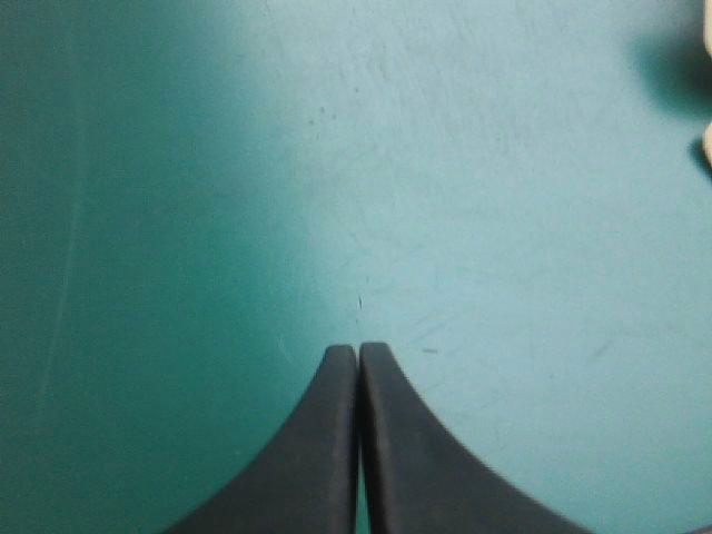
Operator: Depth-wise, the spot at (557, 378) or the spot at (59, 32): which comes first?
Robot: Pretty sure it's the spot at (557, 378).
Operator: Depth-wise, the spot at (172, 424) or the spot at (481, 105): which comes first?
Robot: Pretty sure it's the spot at (172, 424).
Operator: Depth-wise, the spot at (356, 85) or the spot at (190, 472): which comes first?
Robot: Pretty sure it's the spot at (190, 472).
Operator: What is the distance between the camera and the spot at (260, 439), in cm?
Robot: Somewhere near 31.0 centimeters.
